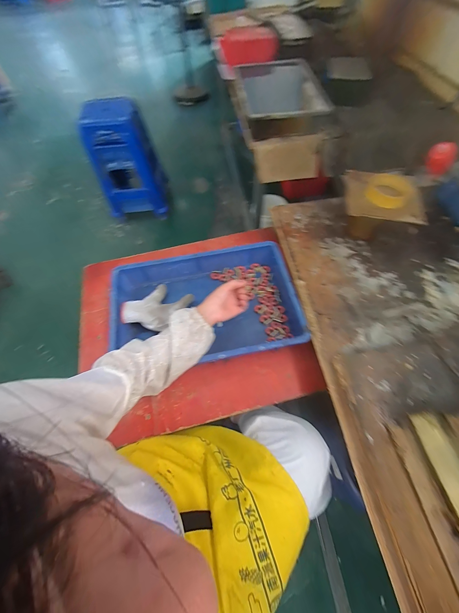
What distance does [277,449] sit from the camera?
1.332 feet

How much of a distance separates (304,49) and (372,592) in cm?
231.2

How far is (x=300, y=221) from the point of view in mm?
655

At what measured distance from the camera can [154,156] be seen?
1.523 metres

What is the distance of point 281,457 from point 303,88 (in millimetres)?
1530

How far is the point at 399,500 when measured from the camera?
350 millimetres

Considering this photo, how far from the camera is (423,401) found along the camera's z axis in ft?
1.330

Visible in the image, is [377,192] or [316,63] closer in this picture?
[377,192]

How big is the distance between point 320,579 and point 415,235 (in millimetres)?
1162

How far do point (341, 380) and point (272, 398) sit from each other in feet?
0.510

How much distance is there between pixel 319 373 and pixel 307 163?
77.3 cm

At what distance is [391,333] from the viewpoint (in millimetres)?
492

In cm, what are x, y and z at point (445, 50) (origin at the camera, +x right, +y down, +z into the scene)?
(85.4, -101.4, 90.9)

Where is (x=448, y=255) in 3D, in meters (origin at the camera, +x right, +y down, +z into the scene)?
(0.555, -0.129, 0.580)

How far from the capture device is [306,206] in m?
0.690

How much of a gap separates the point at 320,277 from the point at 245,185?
5.309 feet

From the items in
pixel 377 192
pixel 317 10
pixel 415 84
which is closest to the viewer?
pixel 377 192

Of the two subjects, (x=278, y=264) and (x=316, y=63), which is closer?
(x=278, y=264)

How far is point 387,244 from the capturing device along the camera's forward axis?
59.6cm

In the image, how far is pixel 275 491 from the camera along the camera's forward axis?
1.210ft

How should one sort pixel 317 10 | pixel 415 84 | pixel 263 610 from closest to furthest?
pixel 263 610 → pixel 415 84 → pixel 317 10

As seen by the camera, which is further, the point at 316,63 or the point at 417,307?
the point at 316,63

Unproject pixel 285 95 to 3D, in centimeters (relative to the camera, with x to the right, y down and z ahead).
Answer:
(27.7, -105.0, 114.5)
